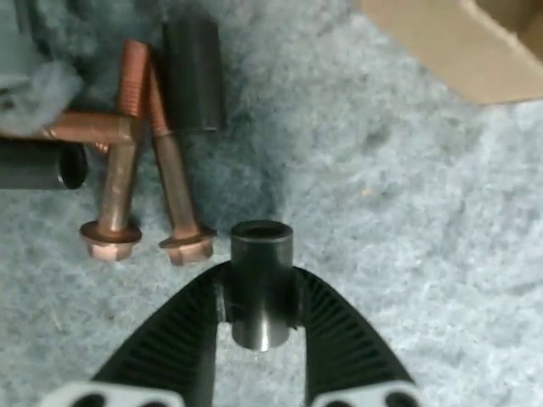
How much distance separates the camera from the point at <363, 191>? Reply in plain English. The z-distance from the camera to the point at <363, 191> is 14.2 cm.
I'm wondering how far the point at <363, 191> is from the point at <161, 43>. Reply in plain English. In the real scene, the point at <161, 43> and the point at <363, 191> are separated by 9.0 cm, point to point.
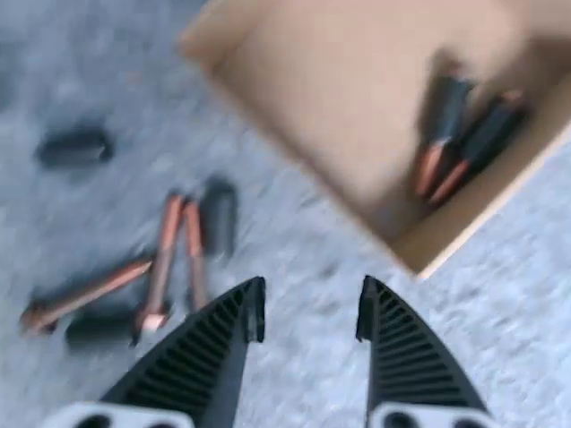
How much distance separates the camera from the point at <542, 366>? Reply in plain English. The z-distance from the camera to the point at <542, 366> is 23.6 cm.
I'm wondering how far the point at <230, 87> is from the point at <84, 72>. Reply in plain English. In the real scene, the point at <84, 72> and the point at <230, 87> are separated by 7.8 cm, point to point.
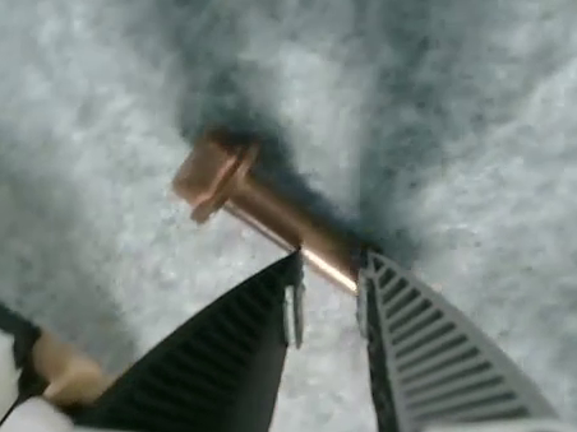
How much distance separates the camera from the point at <211, 189>? Reply in plain English. The z-distance from the camera to the point at <211, 189> is 11.5 cm.
I'm wondering how far the point at <480, 207> is from the point at <360, 231>. Reply in plain English. In the real scene, the point at <360, 231> and the point at <480, 207> are separated by 2.5 cm, point to point.
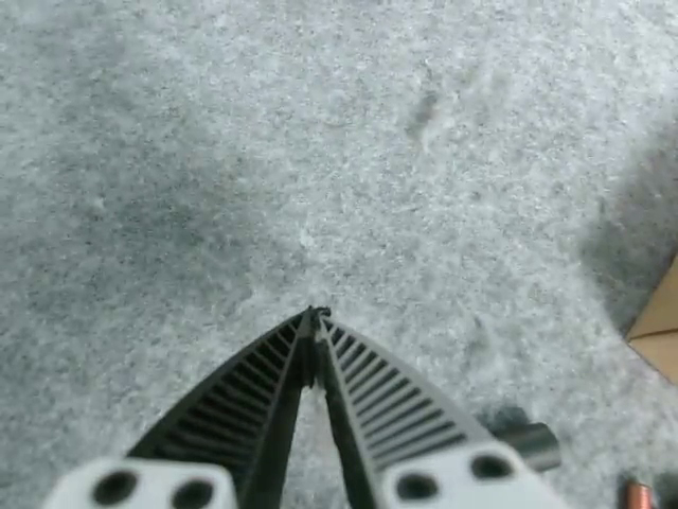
How much distance separates the camera from the point at <333, 288>? Reply in plain English. The z-distance from the camera to the point at <333, 288> is 19.4 cm.
I'm wondering how far the point at <181, 40> is from the point at <257, 49>. Reply in plain English. In the real scene, the point at <257, 49> and the point at <181, 40> are separated by 3.4 cm, point to point.
